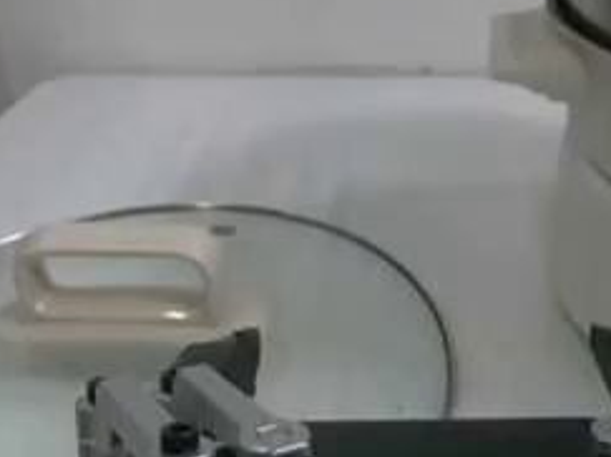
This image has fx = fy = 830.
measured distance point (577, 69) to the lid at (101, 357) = 24.5 cm
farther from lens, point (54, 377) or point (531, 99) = point (531, 99)
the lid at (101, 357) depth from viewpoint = 39.0 cm
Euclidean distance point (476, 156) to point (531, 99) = 11.7 cm
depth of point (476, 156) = 56.5 cm
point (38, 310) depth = 37.5 cm
